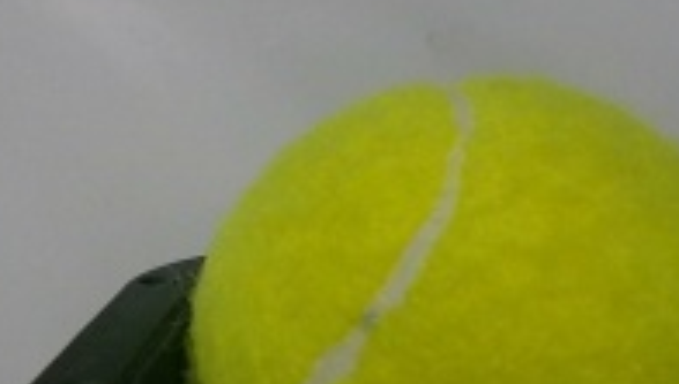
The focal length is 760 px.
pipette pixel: Not in the image.
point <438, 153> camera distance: 6.8 centimetres.
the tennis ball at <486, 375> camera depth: 6.1 centimetres.
